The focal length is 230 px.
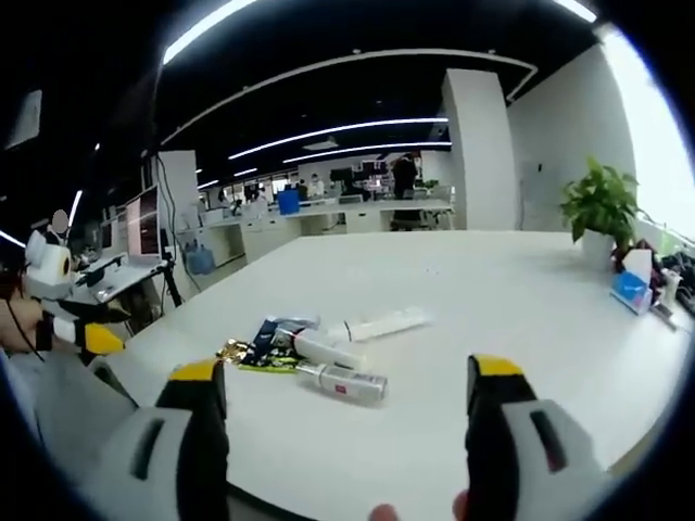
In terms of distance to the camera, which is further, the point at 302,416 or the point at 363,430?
the point at 302,416

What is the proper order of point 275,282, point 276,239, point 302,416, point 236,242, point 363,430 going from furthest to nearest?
point 236,242
point 276,239
point 275,282
point 302,416
point 363,430

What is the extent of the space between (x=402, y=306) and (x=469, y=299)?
15.3 cm

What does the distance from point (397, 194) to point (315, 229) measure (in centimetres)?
157.2

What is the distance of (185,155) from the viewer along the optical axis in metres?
3.454

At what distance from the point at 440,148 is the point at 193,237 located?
5.767m

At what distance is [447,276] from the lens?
0.567 m

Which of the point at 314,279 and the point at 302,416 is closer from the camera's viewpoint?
the point at 302,416

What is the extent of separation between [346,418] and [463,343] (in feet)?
0.704

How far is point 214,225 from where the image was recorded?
3.135m

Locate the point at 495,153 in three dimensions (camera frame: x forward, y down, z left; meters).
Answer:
(2.031, -1.242, -1.762)

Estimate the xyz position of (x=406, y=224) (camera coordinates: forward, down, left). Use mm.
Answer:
(3275, -524, -909)

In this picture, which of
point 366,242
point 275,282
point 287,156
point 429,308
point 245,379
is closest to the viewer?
point 245,379

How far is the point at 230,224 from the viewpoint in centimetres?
295.9

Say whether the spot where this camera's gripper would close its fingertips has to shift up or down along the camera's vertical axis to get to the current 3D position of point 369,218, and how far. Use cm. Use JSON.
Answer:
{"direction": "up", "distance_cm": 49.9}

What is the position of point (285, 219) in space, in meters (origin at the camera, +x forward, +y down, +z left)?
(2.781, -0.500, 0.761)

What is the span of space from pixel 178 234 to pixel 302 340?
4.292 m

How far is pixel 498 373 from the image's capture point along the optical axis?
0.072 m

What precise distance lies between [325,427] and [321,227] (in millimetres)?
3593

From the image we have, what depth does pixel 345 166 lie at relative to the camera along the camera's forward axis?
5.145 metres

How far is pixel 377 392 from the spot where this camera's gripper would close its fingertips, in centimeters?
14.6

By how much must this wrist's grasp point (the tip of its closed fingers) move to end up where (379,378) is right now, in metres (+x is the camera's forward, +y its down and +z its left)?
(0.118, 0.088, -0.030)

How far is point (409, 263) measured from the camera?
2.275 ft

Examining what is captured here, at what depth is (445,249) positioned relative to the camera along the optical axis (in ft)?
2.619

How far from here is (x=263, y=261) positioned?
91.5cm

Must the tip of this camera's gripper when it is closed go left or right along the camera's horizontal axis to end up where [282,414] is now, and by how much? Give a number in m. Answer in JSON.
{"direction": "left", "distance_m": 0.089}

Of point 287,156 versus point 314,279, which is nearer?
point 314,279
